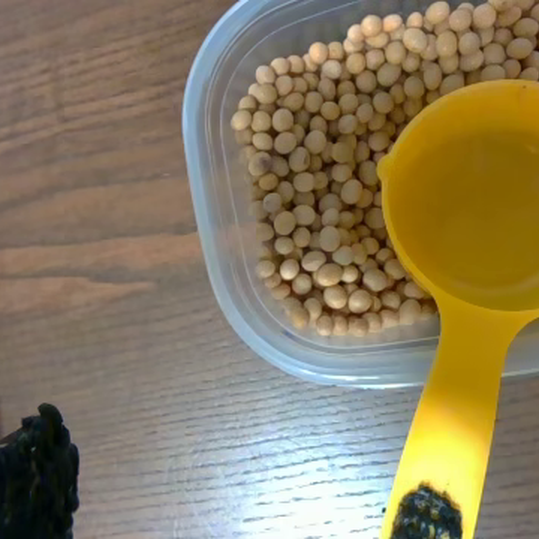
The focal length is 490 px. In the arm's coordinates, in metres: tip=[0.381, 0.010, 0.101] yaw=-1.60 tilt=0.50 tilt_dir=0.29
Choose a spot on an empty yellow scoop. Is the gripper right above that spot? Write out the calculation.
Empty yellow scoop: at (506, 225)
Spot straight below the gripper: (326, 393)
Offset right in the picture: about 0.053 m
Offset up in the picture: about 0.051 m
Picture right, in the arm's axes = (cos(yaw), sin(yaw)) = (cos(-1.60), sin(-1.60)) = (-0.029, -1.000)
Picture up, in the arm's axes = (-sin(yaw), cos(yaw)) = (1.000, -0.029)
Move = offset right * picture right + offset up * picture up = 0.053 * (-0.029, -1.000) + 0.051 * (1.000, -0.029) = (0.049, -0.054) m
Goal = tip + move = (0.381, 0.010) + (0.049, -0.054) = (0.430, -0.044) m
Length of the move = sqrt(0.049^2 + (-0.054)^2) = 0.073 m
Lined up (within 0.02 m)? 0.073 >= 0.02, so no
